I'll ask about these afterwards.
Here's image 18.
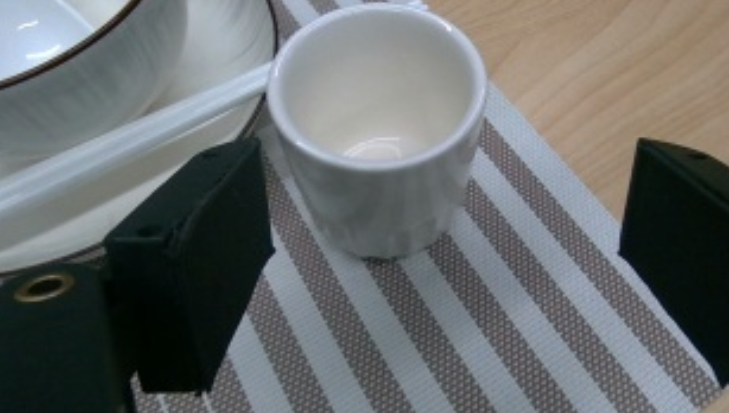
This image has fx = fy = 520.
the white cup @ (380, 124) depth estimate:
201 millimetres
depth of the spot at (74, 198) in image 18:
205 millimetres
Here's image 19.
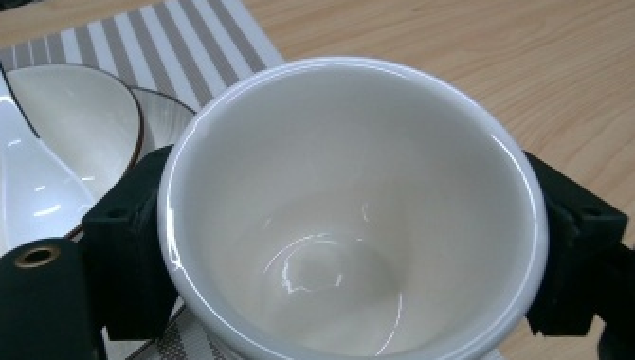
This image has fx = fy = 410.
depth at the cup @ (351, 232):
122 millimetres
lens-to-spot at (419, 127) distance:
98 millimetres
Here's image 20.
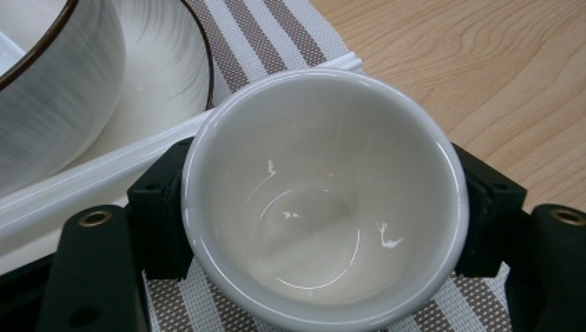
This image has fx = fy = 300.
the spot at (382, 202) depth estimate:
102 millimetres
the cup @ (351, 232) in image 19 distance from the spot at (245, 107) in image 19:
51 millimetres
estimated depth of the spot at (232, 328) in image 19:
64 millimetres
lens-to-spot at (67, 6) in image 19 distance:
367 millimetres
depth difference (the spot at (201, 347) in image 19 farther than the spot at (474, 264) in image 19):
101 millimetres
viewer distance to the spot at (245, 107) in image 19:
92 millimetres
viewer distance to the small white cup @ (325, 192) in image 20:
119 millimetres
